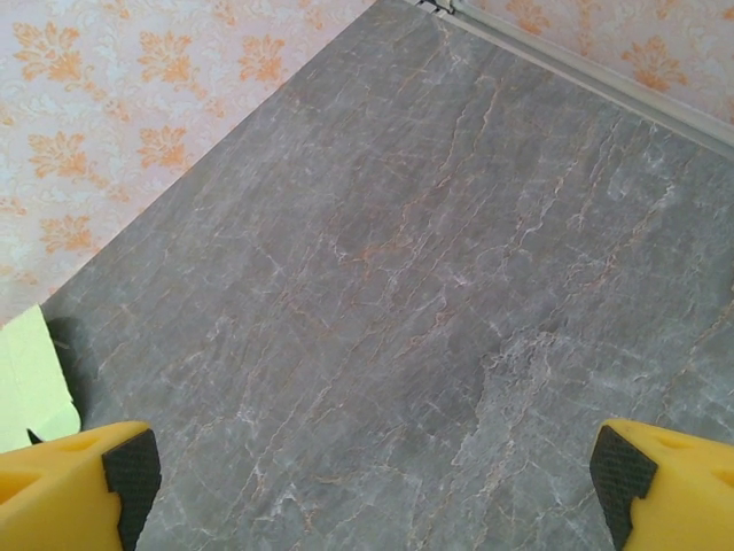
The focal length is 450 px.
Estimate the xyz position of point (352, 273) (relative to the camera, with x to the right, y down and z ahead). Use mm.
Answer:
(-15, 2, 350)

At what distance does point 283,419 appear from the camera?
1.050 feet

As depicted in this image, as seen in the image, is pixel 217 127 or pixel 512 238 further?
pixel 217 127

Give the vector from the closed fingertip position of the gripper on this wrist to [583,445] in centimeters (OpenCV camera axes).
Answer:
(11.3, 5.8, 14.4)

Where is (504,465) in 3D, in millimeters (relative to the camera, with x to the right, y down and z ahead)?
(74, 108, 250)

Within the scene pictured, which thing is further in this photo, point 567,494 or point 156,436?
point 156,436

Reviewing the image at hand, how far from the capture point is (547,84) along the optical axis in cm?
35.1

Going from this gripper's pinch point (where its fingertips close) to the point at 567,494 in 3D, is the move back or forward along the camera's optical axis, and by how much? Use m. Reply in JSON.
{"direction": "forward", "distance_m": 0.138}

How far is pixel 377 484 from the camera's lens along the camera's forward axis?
0.898ft

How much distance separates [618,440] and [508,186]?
26.5 cm

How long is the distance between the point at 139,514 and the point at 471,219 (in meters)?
0.281

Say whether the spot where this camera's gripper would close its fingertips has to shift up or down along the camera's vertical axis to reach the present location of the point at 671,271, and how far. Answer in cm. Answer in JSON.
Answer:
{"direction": "up", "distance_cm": 3.5}

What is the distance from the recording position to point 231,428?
13.20 inches

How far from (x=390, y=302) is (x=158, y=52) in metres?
0.331

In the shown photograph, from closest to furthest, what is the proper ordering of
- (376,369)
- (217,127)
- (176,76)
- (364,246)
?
(376,369) → (364,246) → (176,76) → (217,127)

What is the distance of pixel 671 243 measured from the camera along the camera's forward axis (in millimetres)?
263

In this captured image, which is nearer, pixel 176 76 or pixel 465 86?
pixel 465 86

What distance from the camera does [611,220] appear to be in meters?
0.284

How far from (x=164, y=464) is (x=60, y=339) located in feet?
0.740

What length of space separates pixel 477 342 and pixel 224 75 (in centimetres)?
38.1

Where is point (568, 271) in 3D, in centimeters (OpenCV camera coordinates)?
(12.4, 0.0, 28.1)

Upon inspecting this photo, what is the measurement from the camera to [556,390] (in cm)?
25.5

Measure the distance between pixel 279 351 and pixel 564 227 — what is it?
225 mm

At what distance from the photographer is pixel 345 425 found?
0.299 metres

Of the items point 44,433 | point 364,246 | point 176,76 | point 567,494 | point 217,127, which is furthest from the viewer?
point 217,127

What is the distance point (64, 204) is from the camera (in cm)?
46.7

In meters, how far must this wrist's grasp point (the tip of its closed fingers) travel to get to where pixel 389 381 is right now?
0.210
